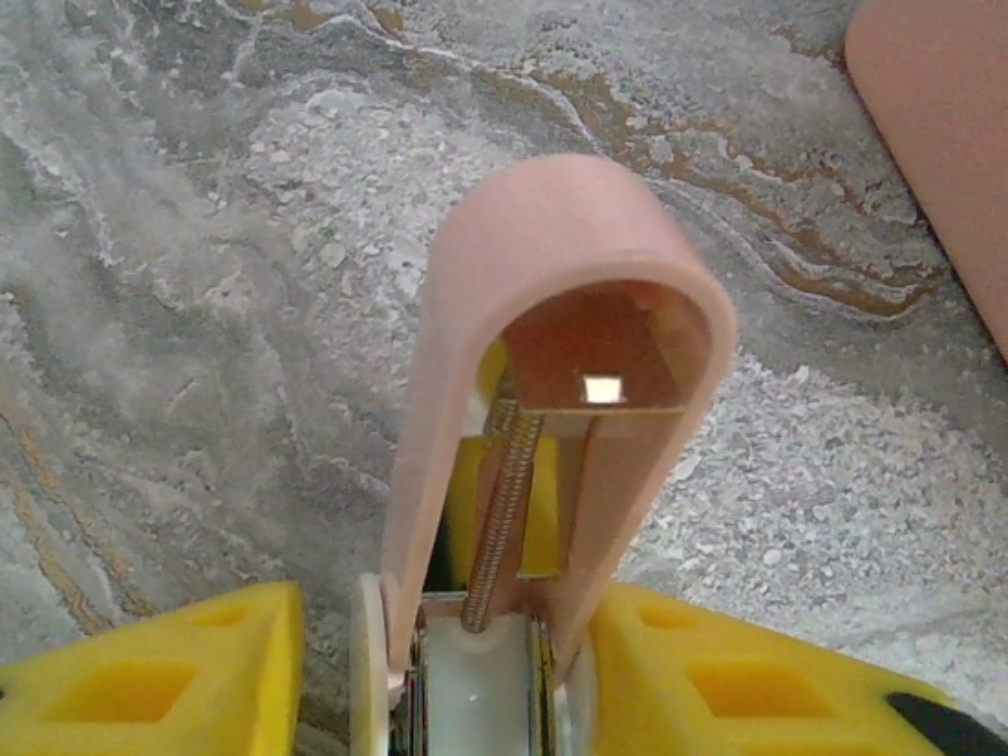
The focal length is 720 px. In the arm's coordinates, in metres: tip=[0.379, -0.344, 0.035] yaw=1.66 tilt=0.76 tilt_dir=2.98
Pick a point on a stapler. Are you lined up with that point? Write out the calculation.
Stapler: pixel (569, 262)
Spot straight below the gripper: (441, 622)
Offset right in the picture ≈ -0.004 m
Offset up in the picture ≈ 0.026 m
Picture right, in the arm's axes = (cos(yaw), sin(yaw)) = (cos(1.66), sin(1.66)) = (-0.089, 0.996)
Picture up, in the arm's axes = (-sin(yaw), cos(yaw)) = (-0.996, -0.089)
Move = offset right × picture right + offset up × picture up = -0.004 × (-0.089, 0.996) + 0.026 × (-0.996, -0.089) = (-0.026, -0.006) m
New position = tip + move = (0.379, -0.344) + (-0.026, -0.006) = (0.353, -0.350) m
Distance to move = √((-0.026)² + (-0.006)²) = 0.027 m
Lined up (within 0.02 m)? 0.027 ≥ 0.02, so no
